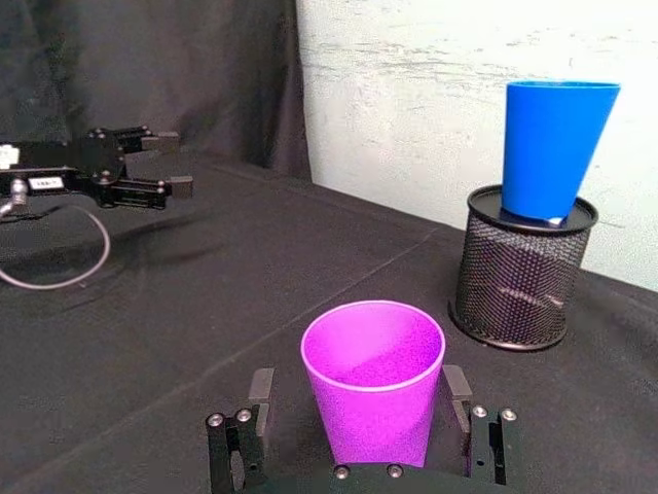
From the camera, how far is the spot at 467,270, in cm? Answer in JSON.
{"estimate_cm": 30.1}

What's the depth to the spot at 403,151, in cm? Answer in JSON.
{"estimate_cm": 83.6}

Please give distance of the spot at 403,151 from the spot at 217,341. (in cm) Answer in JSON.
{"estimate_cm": 64.0}

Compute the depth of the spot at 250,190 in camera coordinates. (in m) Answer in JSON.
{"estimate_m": 0.617}

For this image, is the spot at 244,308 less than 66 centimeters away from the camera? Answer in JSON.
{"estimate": true}

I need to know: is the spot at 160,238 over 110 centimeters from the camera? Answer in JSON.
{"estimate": false}

